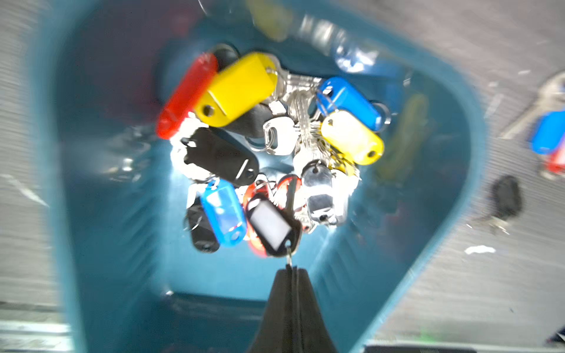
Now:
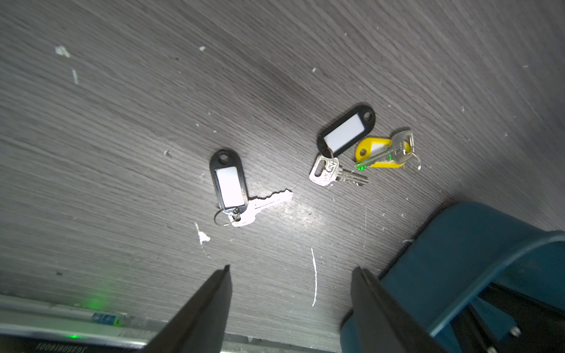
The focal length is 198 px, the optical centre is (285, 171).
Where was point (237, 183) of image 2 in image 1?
out of view
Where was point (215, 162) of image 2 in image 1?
out of view
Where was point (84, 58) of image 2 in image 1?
out of view
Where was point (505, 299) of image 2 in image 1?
moved
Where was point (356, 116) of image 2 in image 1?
out of view
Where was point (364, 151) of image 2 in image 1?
out of view
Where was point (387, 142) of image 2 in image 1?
out of view
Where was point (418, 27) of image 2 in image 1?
out of view
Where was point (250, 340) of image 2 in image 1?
[46, 308]
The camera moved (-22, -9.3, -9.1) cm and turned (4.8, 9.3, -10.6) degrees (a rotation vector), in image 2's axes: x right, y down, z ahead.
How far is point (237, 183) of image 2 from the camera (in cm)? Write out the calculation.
In image 1: out of view, so can't triangulate
Depth ≈ 14.5 cm
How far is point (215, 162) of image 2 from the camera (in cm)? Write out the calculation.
In image 1: out of view, so can't triangulate
Depth ≈ 13.7 cm
